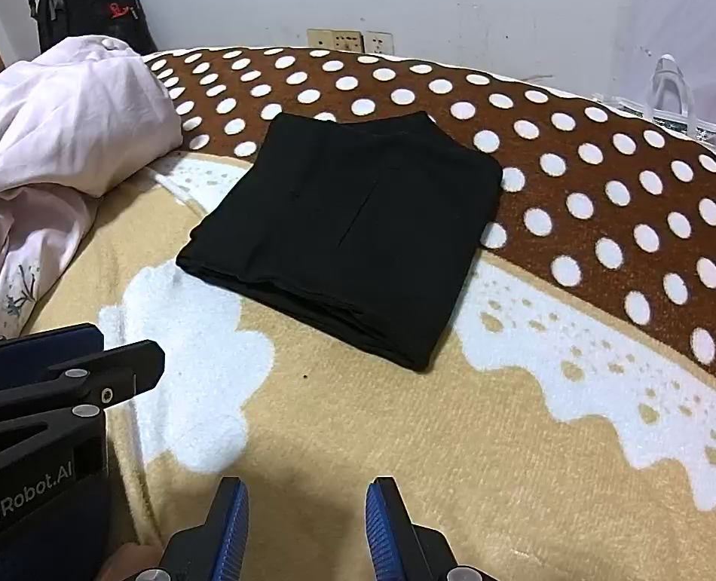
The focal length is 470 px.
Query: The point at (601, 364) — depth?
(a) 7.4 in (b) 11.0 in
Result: b
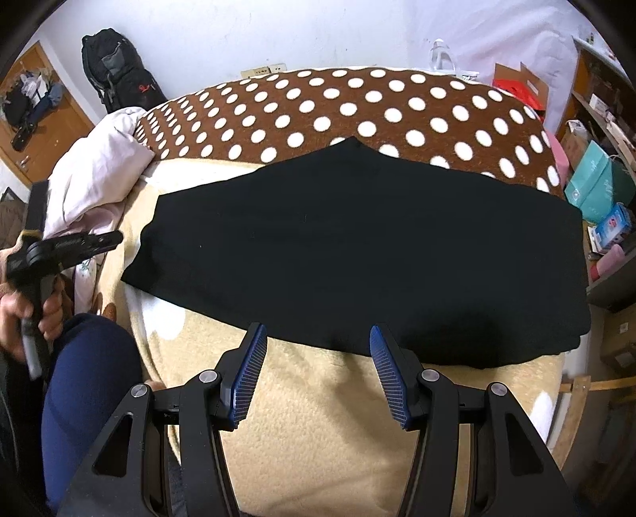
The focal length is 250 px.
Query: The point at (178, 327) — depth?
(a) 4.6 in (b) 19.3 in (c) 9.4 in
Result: c
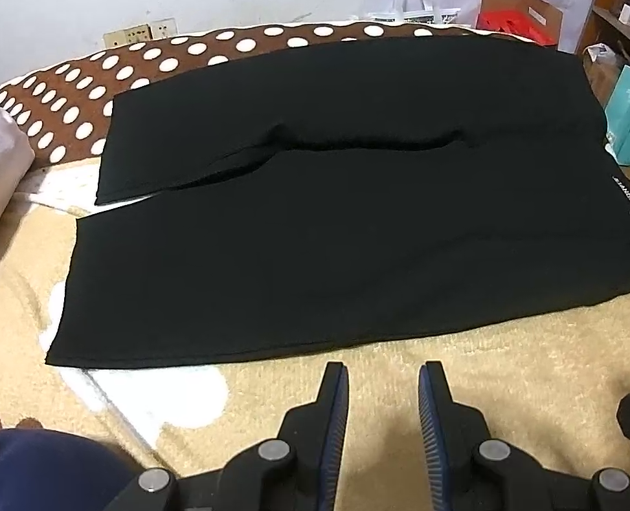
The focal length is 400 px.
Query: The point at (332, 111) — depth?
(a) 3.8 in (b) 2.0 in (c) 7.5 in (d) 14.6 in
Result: d
